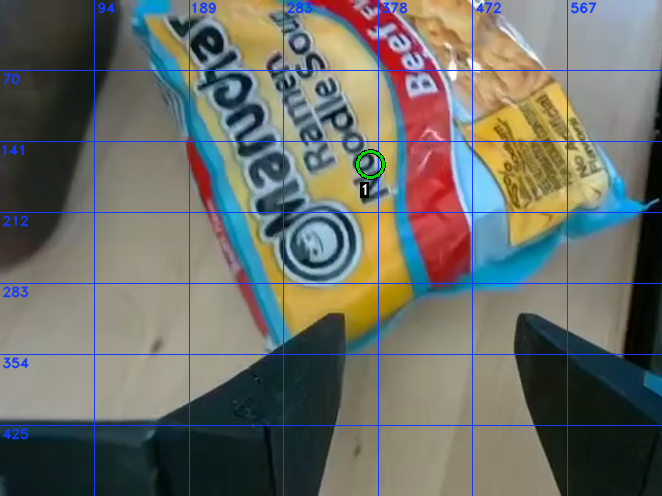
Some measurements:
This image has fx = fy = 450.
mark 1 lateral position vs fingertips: Left by 0.6 inches.
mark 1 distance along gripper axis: 1.2 inches.
